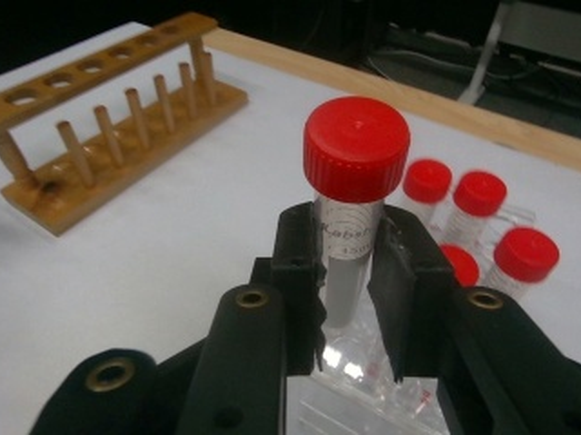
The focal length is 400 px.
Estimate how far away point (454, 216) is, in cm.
18.1
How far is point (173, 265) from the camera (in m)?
0.29
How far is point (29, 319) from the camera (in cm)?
25.6
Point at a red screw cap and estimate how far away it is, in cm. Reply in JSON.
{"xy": [427, 174], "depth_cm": 17.6}
